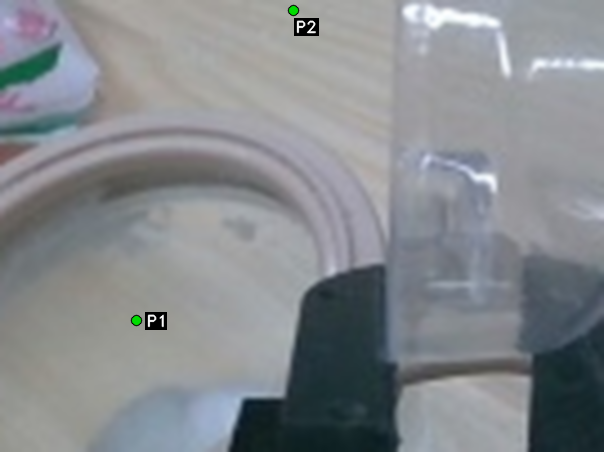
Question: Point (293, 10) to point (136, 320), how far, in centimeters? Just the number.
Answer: 13.1

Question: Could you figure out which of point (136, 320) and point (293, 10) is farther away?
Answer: point (293, 10)

